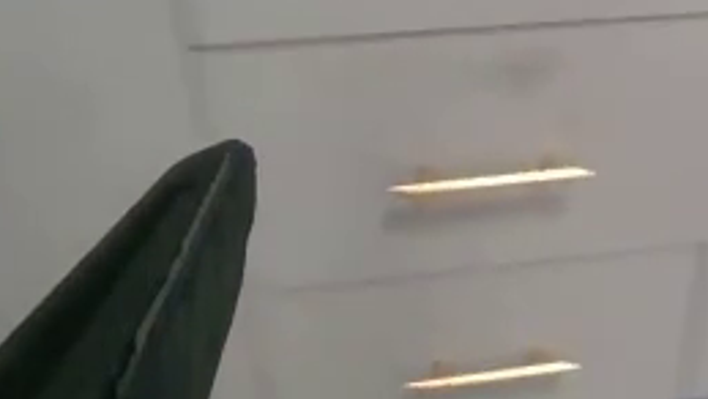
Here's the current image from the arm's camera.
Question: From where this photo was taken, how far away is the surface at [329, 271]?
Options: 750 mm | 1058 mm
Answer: 750 mm

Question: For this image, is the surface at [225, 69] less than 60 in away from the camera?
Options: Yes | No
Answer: Yes

